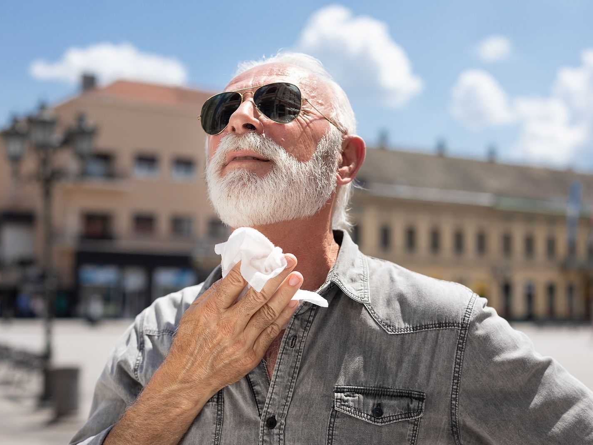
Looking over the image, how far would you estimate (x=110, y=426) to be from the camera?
1.79 meters

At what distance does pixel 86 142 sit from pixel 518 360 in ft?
35.9

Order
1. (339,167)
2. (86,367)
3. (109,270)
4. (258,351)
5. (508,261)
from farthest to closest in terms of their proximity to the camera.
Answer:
1. (508,261)
2. (109,270)
3. (86,367)
4. (339,167)
5. (258,351)

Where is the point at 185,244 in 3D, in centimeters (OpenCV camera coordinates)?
(-630, 126, 4003)

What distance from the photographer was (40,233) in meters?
39.1

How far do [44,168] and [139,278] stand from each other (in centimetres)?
2791

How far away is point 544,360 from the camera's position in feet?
5.32

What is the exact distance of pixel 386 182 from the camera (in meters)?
45.9

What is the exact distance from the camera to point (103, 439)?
177cm

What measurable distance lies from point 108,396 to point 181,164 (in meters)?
39.9

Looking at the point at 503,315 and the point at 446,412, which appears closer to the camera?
the point at 446,412

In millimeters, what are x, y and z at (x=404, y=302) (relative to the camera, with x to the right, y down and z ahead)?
(271, 200, 1766)

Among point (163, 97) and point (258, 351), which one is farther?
point (163, 97)

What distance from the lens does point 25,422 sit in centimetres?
960

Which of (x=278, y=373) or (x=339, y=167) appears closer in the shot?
(x=278, y=373)

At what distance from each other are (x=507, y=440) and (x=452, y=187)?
47414mm

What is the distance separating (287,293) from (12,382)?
1331 cm

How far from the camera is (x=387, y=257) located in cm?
4501

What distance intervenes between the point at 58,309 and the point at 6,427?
95.7 feet

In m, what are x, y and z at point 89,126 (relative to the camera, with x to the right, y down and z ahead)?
(-3.45, -1.59, 11.73)

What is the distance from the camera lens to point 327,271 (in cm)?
196

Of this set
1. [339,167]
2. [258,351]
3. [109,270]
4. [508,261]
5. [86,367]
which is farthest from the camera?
[508,261]

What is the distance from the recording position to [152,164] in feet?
133
